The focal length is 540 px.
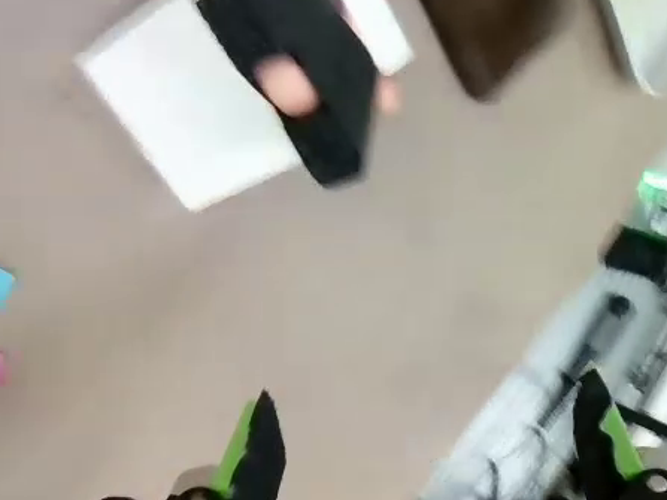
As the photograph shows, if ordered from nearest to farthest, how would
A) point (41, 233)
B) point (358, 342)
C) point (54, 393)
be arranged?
point (41, 233), point (54, 393), point (358, 342)

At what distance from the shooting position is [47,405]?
0.921 ft

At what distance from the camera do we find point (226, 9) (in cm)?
14.9

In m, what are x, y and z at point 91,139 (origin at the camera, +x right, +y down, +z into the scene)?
(-0.130, -0.057, 0.267)

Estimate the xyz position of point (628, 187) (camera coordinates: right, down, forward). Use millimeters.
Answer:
(341, -71, 560)

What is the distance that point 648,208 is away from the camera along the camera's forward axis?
0.808 m

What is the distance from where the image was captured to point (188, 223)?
306mm

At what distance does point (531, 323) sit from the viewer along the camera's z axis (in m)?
0.501

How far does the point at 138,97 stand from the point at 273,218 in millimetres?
114

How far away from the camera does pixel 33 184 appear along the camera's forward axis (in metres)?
0.255

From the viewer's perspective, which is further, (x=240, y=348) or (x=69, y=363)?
(x=240, y=348)

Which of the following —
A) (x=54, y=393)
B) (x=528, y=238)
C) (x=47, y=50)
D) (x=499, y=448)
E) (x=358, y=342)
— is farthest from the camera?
(x=499, y=448)

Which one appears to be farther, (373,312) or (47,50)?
(373,312)

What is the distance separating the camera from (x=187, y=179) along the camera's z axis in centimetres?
28.9

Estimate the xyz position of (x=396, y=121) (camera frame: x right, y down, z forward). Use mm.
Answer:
(43, -89, 368)

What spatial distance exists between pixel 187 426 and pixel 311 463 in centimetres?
10.9

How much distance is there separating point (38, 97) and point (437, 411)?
38.8 cm

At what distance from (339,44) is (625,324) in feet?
2.769

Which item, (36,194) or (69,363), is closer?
(36,194)

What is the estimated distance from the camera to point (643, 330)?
0.913 metres

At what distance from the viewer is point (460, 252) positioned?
0.428 meters

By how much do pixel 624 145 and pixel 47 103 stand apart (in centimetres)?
55.8

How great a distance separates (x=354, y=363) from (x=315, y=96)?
0.863 feet
